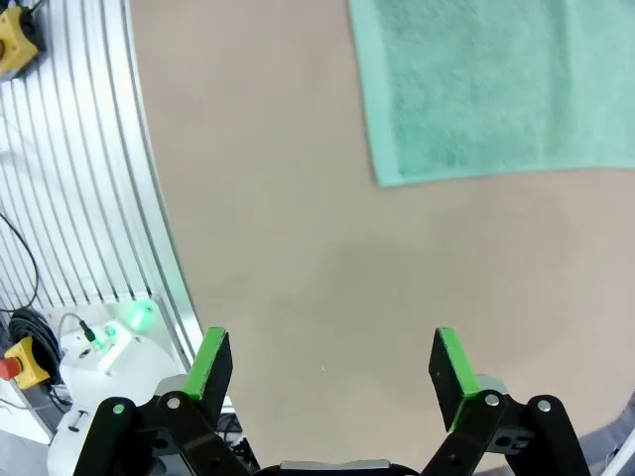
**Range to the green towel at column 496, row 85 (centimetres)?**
about 22.7 centimetres

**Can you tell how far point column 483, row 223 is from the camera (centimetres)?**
about 27.1 centimetres

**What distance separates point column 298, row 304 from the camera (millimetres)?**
about 301 millimetres

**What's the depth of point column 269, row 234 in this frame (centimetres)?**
about 27.5 centimetres

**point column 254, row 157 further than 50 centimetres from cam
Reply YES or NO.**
NO

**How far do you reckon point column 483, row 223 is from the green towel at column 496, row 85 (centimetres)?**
about 11.1 centimetres

